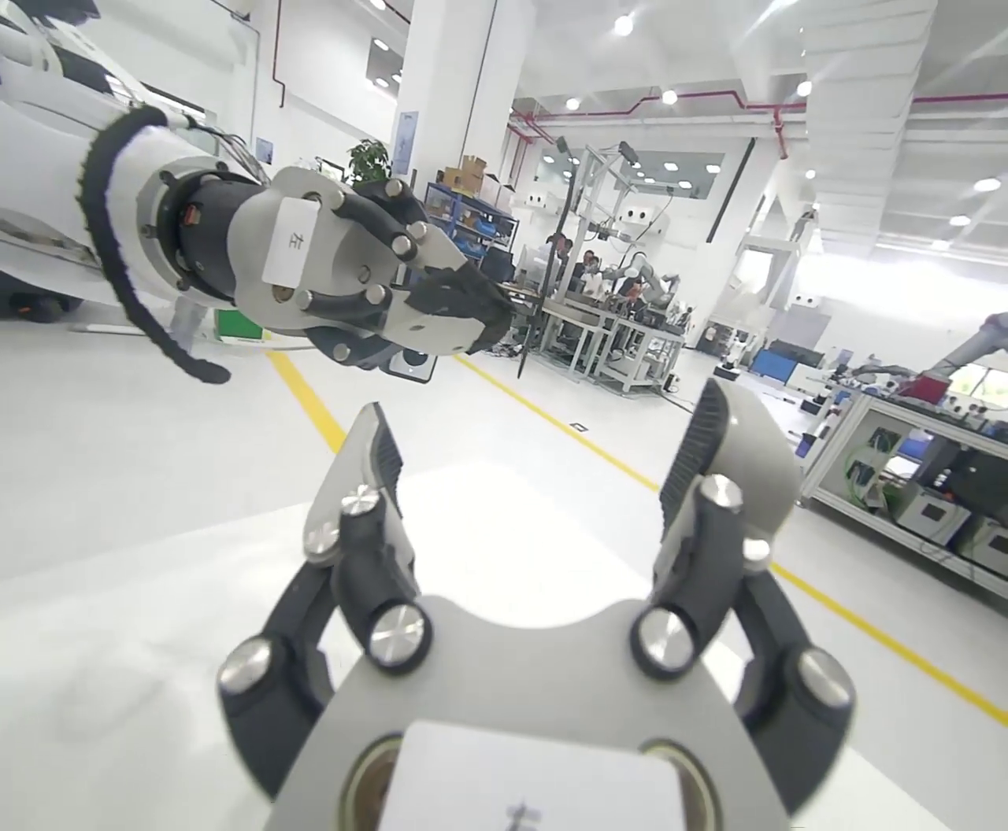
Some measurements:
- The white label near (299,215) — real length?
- Looks like 3.8 cm.
